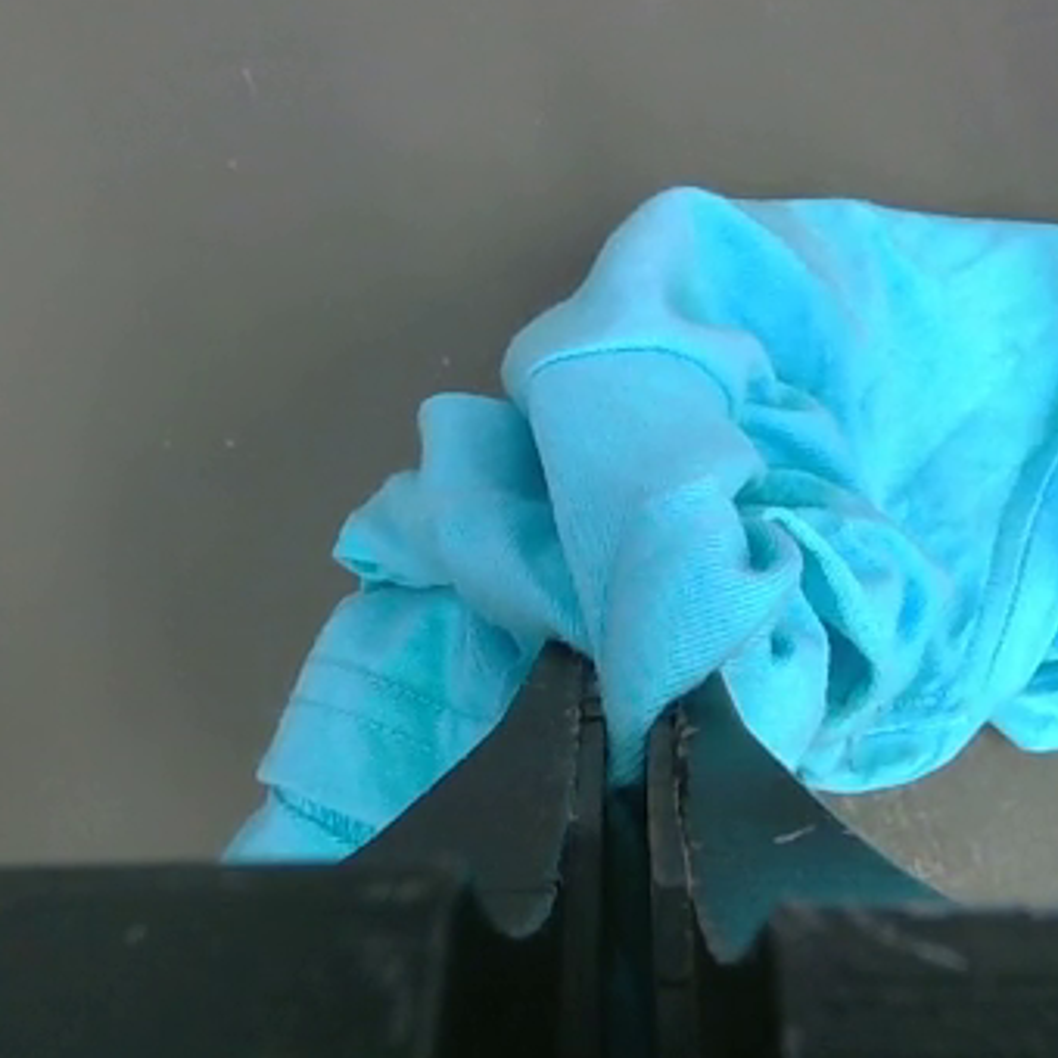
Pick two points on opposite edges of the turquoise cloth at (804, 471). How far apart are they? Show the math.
Actual size ~ 14.4 cm
Edges: (783, 203), (831, 789)
Size in pixels = sqrt((831 - 783)**2 + (789 - 203)**2) = 588 px
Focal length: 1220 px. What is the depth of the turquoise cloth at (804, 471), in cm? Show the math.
Distance from the camera = focal length * actual size / size in pixels = 1220 * 14.4 / 588 = 29.9 cm
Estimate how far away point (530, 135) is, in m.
0.323
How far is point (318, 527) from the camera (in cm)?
30.2
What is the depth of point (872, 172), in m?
0.344
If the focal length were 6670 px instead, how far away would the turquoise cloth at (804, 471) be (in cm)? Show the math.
Distance from the camera = focal length * actual size / size in pixels = 6670 * 14.4 / 588 = 163.3 cm
